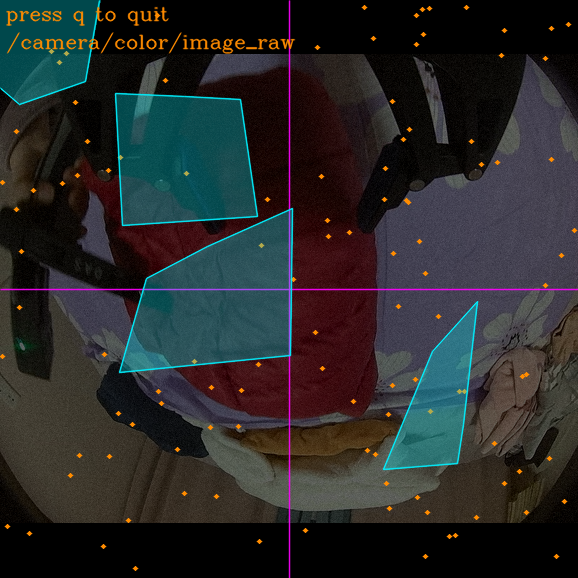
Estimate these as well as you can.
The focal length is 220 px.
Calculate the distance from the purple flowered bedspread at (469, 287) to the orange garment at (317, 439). The distance from the purple flowered bedspread at (469, 287) to the orange garment at (317, 439) is 0.357 m.
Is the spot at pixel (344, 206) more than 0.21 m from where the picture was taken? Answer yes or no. no
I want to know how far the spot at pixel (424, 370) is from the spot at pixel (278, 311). The straight-line distance between the spot at pixel (424, 370) and the spot at pixel (278, 311) is 0.353 m.
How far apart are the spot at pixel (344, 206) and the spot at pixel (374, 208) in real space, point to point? In the real scene, the spot at pixel (344, 206) and the spot at pixel (374, 208) are separated by 0.019 m, point to point.
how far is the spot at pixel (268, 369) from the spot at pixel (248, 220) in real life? Between the spot at pixel (248, 220) and the spot at pixel (268, 369), the distance is 0.082 m.
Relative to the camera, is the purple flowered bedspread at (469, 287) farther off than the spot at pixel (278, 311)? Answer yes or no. yes
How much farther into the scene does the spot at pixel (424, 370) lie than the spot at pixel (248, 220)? Relative to the spot at pixel (248, 220), the spot at pixel (424, 370) is further back by 0.224 m.
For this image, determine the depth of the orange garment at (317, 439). From the viewpoint of this photo, the orange garment at (317, 439) is 0.340 m away.
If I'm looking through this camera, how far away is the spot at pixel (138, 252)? The camera depth at the spot at pixel (138, 252) is 0.129 m.
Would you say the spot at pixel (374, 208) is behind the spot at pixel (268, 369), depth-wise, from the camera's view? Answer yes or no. no
